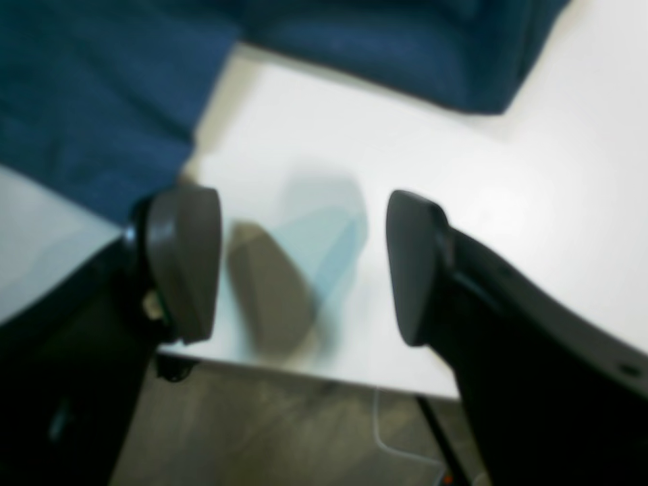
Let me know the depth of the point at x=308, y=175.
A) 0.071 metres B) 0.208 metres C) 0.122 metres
C) 0.122 metres
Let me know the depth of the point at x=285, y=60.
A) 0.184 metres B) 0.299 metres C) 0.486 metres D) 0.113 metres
D) 0.113 metres
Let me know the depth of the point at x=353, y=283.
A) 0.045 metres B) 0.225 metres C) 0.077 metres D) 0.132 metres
D) 0.132 metres
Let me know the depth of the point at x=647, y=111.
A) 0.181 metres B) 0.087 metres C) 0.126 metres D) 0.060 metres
C) 0.126 metres
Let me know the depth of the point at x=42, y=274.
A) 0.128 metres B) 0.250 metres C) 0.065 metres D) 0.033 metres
A) 0.128 metres
